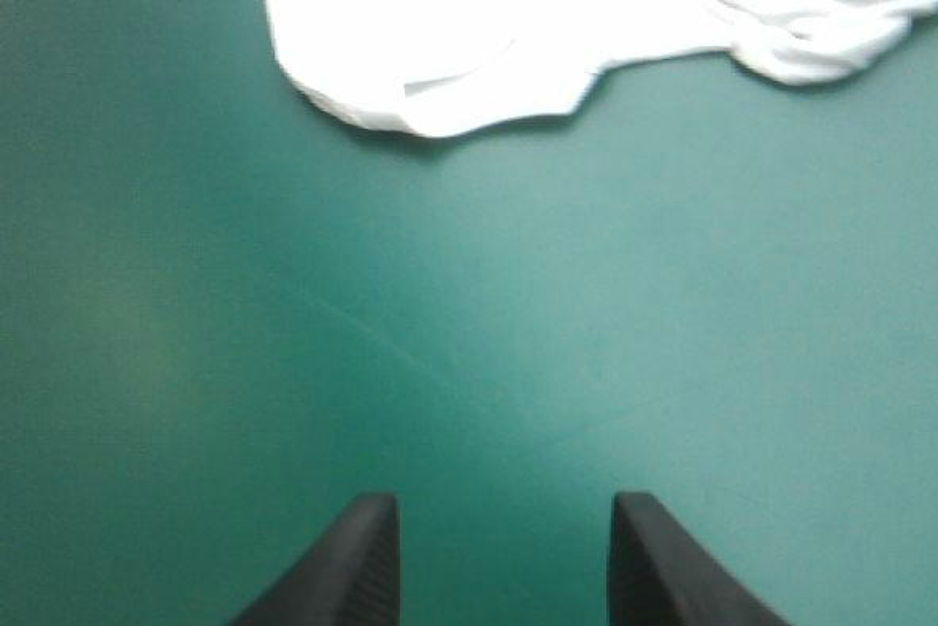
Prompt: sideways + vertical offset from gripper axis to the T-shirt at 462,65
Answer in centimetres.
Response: left by 1.5 / up by 6.4

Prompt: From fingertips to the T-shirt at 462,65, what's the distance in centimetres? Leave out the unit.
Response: 24.7

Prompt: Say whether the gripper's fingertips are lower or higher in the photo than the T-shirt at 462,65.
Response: lower

